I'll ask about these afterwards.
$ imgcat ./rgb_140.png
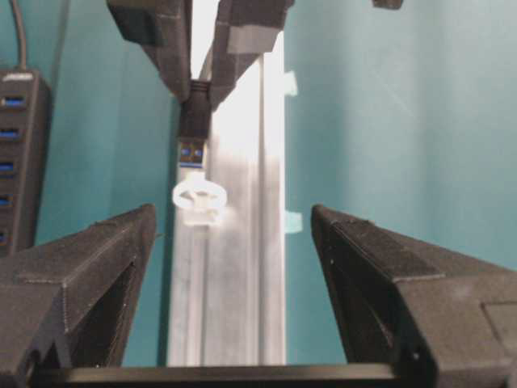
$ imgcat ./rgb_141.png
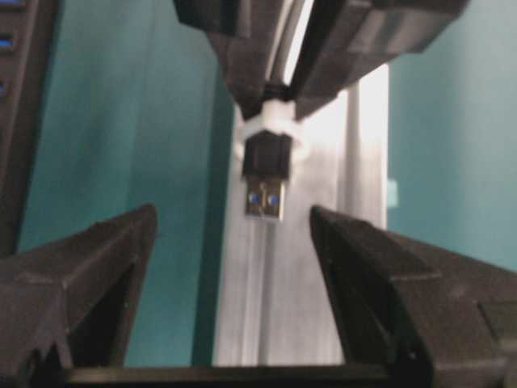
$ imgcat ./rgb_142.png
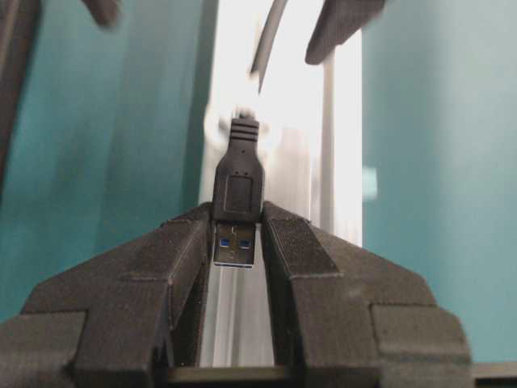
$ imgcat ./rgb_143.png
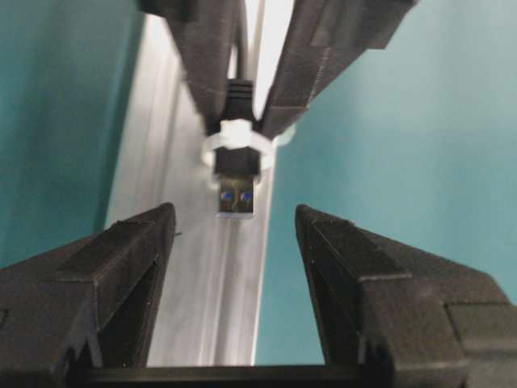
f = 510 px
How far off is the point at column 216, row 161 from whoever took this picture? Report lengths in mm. about 157 millimetres
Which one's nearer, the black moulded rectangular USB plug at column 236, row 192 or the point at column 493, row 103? the black moulded rectangular USB plug at column 236, row 192
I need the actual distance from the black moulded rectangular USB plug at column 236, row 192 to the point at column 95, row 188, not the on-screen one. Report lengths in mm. about 84 millimetres
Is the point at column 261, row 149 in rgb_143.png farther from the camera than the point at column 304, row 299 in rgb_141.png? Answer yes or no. no
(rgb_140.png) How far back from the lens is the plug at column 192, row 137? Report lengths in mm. about 214 millimetres
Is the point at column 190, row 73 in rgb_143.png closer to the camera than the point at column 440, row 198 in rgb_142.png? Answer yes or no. yes
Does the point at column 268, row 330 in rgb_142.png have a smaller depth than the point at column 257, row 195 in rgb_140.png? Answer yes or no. yes
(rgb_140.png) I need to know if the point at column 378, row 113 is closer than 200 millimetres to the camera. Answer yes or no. no
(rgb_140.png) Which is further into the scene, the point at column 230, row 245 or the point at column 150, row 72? the point at column 150, row 72
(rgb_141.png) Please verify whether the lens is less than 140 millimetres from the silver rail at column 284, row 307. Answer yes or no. no
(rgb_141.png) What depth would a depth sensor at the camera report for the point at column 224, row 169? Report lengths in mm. about 219 millimetres
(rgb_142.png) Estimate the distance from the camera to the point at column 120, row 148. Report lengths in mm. about 219 millimetres
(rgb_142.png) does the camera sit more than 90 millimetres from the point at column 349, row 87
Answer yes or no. yes
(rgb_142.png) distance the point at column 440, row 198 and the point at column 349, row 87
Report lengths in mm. about 60 millimetres
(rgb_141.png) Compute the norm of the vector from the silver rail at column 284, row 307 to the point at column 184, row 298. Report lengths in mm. about 42 millimetres
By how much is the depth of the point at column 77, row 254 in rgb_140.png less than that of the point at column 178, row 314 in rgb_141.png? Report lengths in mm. 103 millimetres
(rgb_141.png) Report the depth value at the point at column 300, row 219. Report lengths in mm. about 199 millimetres
